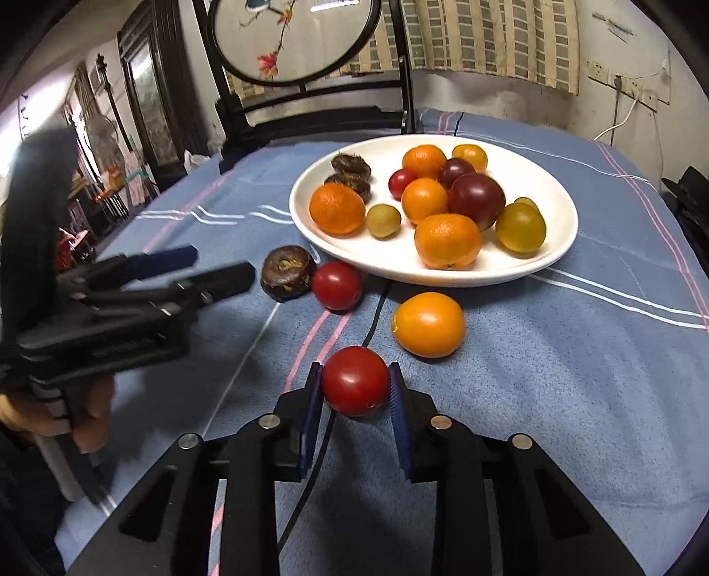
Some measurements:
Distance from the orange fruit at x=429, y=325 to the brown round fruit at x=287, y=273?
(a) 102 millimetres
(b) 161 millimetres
(a) 102 millimetres

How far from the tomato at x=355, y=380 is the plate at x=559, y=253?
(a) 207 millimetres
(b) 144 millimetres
(b) 144 millimetres

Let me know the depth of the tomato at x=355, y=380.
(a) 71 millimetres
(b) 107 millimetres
(b) 107 millimetres

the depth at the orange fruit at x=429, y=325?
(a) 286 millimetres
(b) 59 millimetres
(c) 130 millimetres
(c) 130 millimetres

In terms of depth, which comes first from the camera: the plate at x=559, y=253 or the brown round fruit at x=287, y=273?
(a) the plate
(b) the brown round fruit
(a) the plate

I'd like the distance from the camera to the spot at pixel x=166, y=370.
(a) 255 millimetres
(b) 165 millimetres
(b) 165 millimetres

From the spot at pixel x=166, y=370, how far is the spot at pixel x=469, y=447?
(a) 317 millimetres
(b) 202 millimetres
(b) 202 millimetres

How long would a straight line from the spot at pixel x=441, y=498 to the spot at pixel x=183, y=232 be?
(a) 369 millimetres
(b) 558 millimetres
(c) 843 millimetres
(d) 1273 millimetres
(a) 369 millimetres

